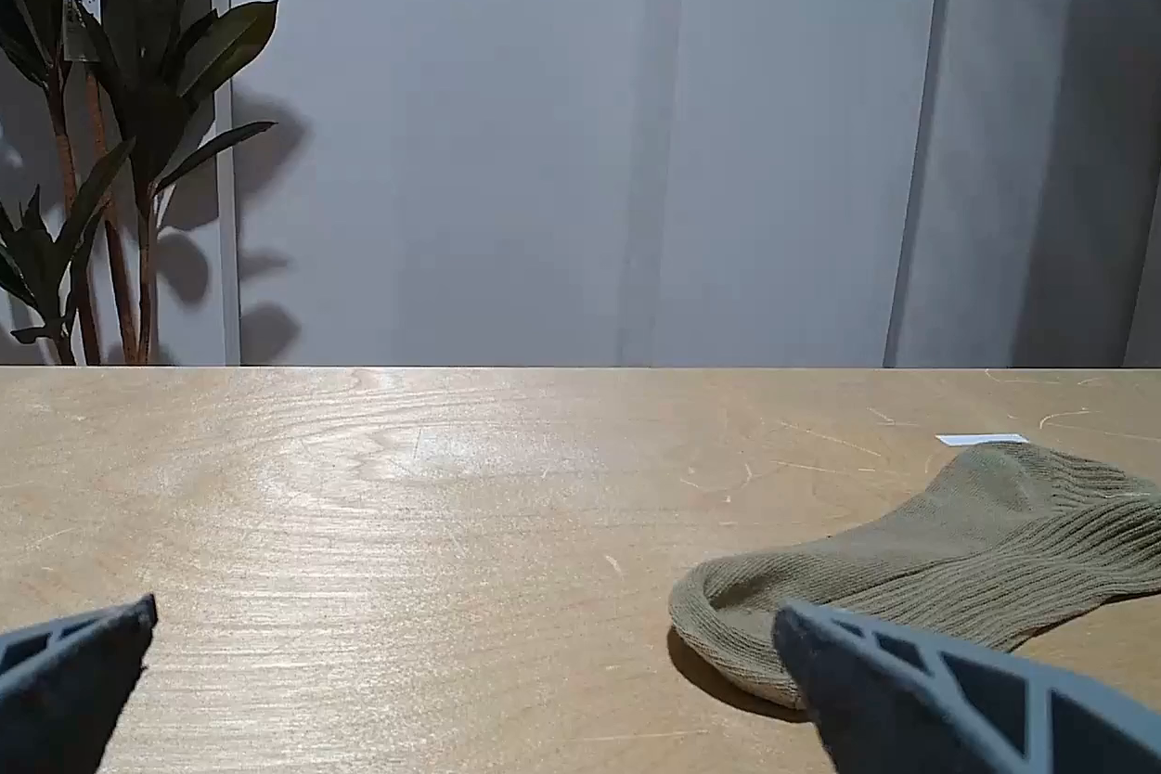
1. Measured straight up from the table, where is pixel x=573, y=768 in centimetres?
About 0 centimeters.
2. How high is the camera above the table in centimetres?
About 15 centimeters.
